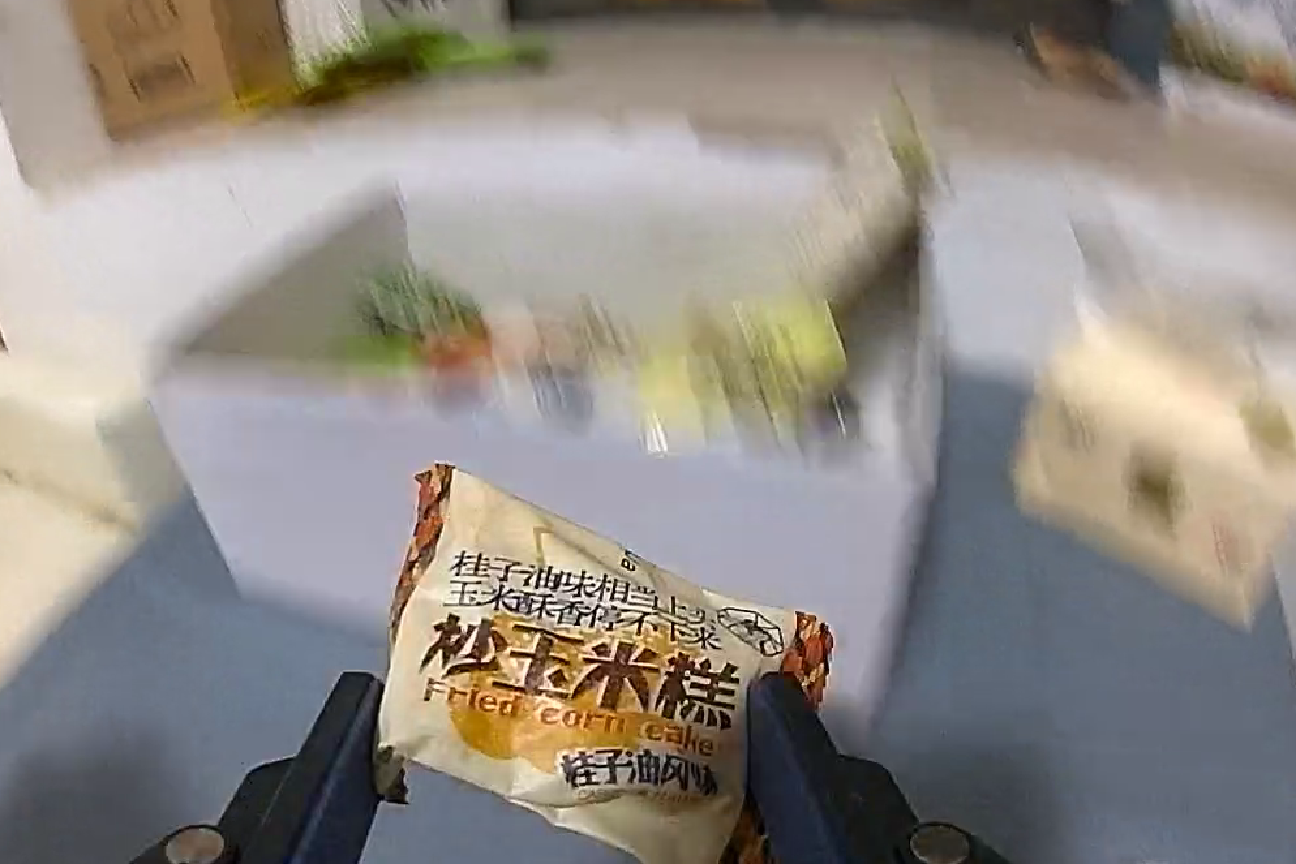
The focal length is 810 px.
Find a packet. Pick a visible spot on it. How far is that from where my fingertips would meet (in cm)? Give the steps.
Where the fingertips would meet: at (567, 706), depth ~ 12.9 cm
Packet: at (563, 675), depth ~ 10.5 cm
Forward = object depth - fingertip depth = 10.5 - 12.9 = -2.4 cm
Right of the fingertips ~ -0.1 cm
Down from the fingertips ~ -1.1 cm
Distance = sqrt(forward**2 + right**2 + down**2) = sqrt((-2.4)**2 + (-0.1)**2 + (-1.1)**2) = 2.6 cm
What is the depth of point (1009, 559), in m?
0.31
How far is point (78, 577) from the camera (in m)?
0.78
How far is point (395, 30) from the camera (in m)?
0.63
